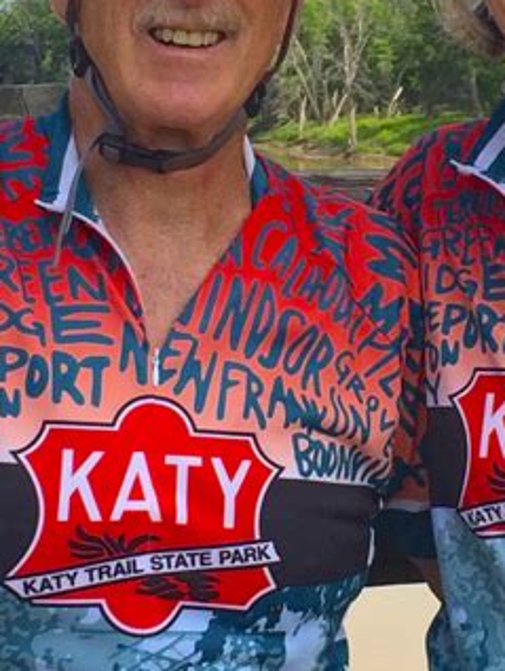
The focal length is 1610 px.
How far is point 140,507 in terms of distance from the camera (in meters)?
2.53

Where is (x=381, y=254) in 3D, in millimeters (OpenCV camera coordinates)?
(229, -144, 2861)

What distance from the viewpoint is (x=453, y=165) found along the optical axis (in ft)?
9.82

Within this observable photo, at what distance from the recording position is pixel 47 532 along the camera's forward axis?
8.23ft

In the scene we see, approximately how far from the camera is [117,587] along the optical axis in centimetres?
253

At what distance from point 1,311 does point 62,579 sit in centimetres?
43

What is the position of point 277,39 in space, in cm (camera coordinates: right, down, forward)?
(4, -53, 288)

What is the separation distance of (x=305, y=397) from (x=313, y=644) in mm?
408

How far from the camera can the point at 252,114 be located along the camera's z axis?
9.64 ft

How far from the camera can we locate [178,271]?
2718 millimetres

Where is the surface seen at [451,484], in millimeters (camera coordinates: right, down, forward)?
(340, 255, 2768)

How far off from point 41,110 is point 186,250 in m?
6.25

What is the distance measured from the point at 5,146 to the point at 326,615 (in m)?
0.97

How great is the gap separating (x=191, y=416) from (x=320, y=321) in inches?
11.9

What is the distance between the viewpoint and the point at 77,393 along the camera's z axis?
2542mm

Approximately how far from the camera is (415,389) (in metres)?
2.86

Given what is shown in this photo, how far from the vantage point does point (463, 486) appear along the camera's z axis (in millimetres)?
2753

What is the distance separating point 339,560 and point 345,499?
4.0 inches
